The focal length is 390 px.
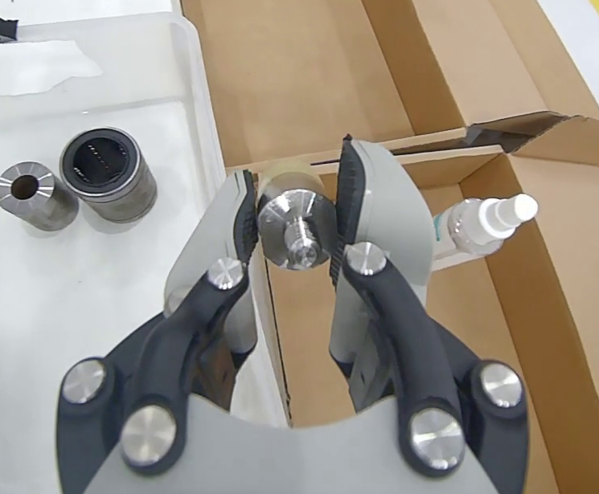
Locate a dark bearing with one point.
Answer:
[108, 173]

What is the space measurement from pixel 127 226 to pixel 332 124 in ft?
0.664

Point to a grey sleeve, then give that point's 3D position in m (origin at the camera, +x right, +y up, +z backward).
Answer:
(35, 198), at (-0.180, 0.032, -0.259)

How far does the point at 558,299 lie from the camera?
292 millimetres

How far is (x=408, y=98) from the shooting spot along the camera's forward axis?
0.363 meters

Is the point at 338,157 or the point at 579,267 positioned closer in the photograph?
the point at 338,157

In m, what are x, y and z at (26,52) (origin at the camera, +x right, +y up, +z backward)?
(-0.192, 0.133, -0.245)

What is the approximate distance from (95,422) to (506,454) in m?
0.070

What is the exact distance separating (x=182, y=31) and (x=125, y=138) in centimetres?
8.7

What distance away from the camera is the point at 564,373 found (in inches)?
11.80

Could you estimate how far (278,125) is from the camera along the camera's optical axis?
13.75 inches

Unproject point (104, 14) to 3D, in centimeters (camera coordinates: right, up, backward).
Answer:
(-19.8, 22.9, -34.7)

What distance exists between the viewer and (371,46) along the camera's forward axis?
1.254 ft

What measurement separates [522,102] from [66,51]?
432mm

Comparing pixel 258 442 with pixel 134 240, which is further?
pixel 134 240

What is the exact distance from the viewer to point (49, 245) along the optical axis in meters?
0.302

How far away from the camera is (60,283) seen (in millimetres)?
299

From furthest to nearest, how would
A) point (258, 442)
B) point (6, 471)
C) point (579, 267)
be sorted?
point (579, 267) → point (6, 471) → point (258, 442)

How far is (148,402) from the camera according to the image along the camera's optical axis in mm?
68
